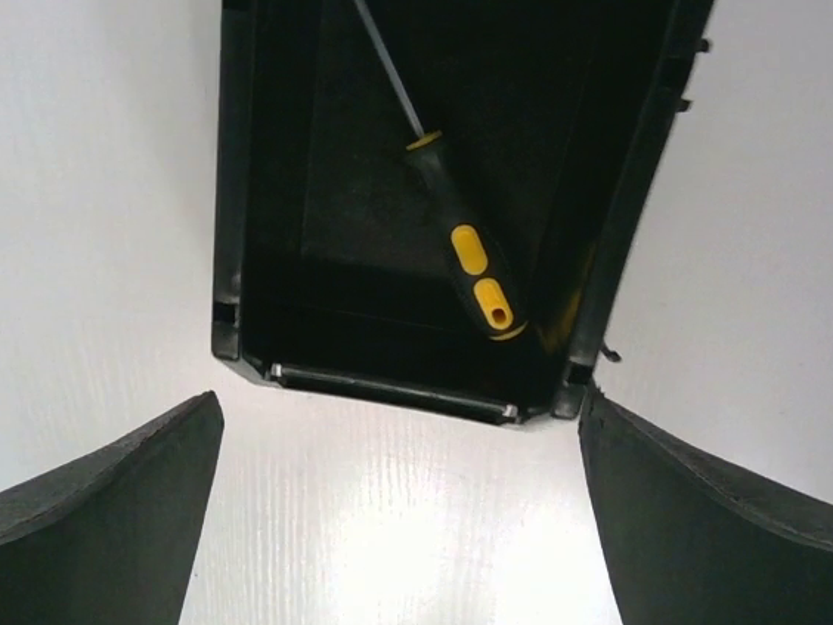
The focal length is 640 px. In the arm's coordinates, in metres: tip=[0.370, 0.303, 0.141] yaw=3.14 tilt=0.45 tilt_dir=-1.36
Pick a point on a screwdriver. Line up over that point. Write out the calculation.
Screwdriver: at (471, 248)
Going straight down, the gripper lands at: (431, 243)
Gap right in the picture ~ 0.016 m
Gap up in the picture ~ 0.006 m
Picture right, in the arm's axes = (cos(yaw), sin(yaw)) = (cos(3.14), sin(3.14)) = (-1.000, 0.002)
Picture up, in the arm's axes = (-sin(yaw), cos(yaw)) = (-0.002, -1.000)
Move = gap right * picture right + gap up * picture up = 0.016 * (-1.000, 0.002) + 0.006 * (-0.002, -1.000) = (-0.016, -0.006) m
Target = tip + move = (0.370, 0.303) + (-0.016, -0.006) = (0.354, 0.297) m
Distance to move = sqrt((-0.016)**2 + (-0.006)**2) = 0.017 m
Lined up before the move (within 0.02 m)? 0.017 < 0.02, so yes
